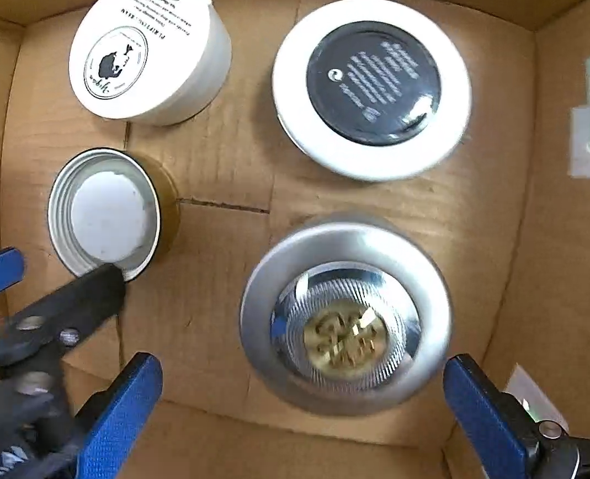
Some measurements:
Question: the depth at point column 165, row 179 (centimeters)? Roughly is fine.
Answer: 15

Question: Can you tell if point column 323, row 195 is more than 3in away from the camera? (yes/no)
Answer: yes

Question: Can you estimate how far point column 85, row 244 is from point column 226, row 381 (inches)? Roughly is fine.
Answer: 4

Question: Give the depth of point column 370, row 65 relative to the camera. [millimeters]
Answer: 113

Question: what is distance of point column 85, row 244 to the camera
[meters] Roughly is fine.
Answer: 0.15

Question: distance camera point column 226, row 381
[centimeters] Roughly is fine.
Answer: 17

